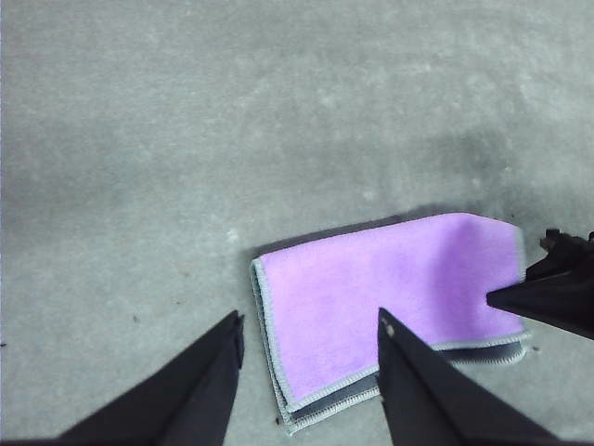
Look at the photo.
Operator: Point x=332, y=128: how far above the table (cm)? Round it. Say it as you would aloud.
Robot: zero centimetres
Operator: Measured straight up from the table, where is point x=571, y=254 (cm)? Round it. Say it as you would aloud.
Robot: eleven centimetres
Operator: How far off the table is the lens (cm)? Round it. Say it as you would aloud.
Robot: thirty-one centimetres
